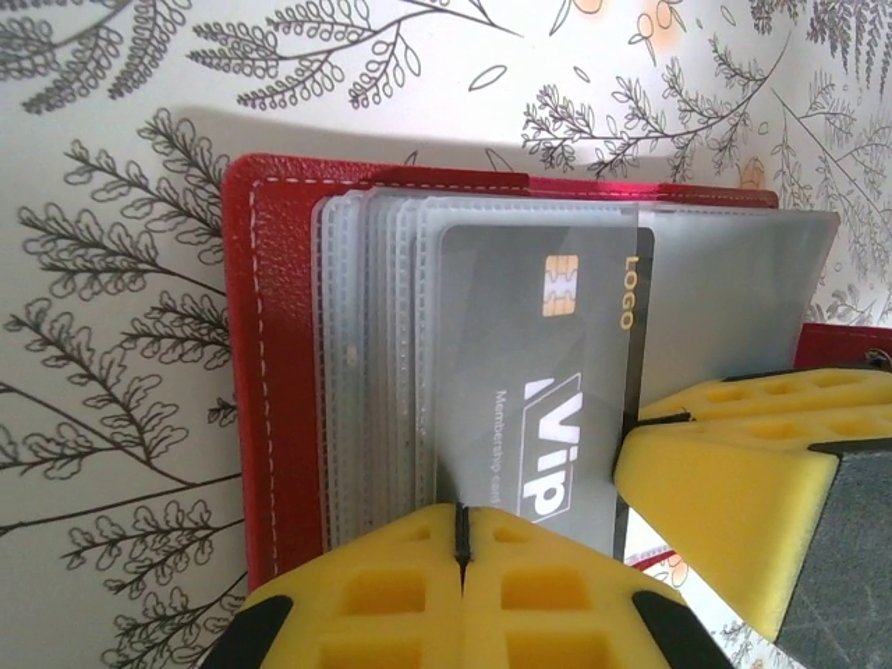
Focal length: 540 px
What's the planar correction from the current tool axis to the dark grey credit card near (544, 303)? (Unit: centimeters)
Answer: right 1.4 and up 3.6
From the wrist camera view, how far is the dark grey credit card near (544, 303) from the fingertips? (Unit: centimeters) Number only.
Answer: 4.2
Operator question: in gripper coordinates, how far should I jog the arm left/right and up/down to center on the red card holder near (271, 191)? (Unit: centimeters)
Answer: left 2.8 and up 5.7
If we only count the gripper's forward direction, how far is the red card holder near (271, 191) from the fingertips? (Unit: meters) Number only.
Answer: 0.009
